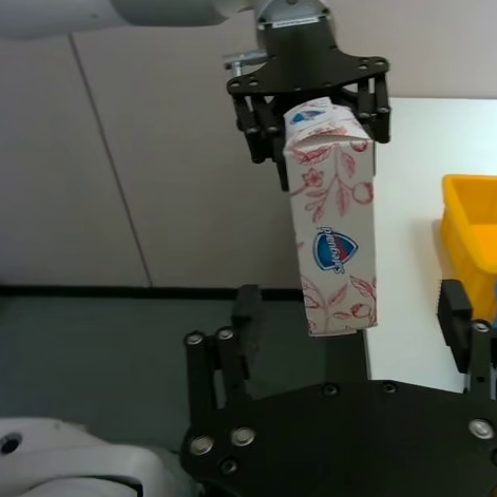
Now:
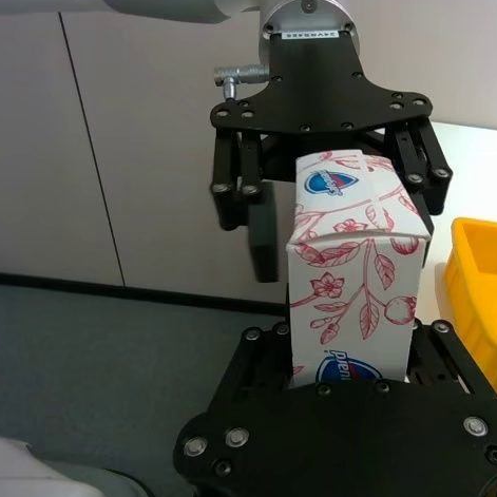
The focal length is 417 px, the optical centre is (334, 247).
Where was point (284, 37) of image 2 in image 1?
[275, 26]
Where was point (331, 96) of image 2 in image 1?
[317, 64]
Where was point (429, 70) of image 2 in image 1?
[417, 48]
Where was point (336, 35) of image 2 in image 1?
[315, 20]
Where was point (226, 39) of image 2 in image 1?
[224, 41]
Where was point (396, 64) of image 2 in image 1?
[384, 47]
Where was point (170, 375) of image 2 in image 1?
hidden
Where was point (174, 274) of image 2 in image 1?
[196, 270]
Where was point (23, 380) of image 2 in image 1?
[69, 378]
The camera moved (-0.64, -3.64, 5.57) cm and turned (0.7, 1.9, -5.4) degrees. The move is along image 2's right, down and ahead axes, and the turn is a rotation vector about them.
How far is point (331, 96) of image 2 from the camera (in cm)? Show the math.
Match in image 1: (317, 64)
Lens distortion: small
Corrected for the turn = (317, 64) rotated by (-0.7, -1.9, 5.4) degrees = (320, 68)
Disparity in y = 68 - 96 = -28 px
Pixels from centre = 68 - 247 = -179 px
Depth = (focal length × move down - pixels from centre × move ahead) / disparity = (417 × (-3.64) - (-179) × 5.57) / (-28) = (-1517.88 - (-997.03)) / (-28) = -520.85 / (-28) = 18.6 cm
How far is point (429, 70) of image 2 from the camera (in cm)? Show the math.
Match in image 1: (417, 48)
Lens distortion: small
Corrected for the turn = (417, 48) rotated by (-0.7, -1.9, 5.4) degrees = (420, 63)
Disparity in x = 420 - 429 = -9 px, too small to triangulate
Depth ≈ 82.5 cm
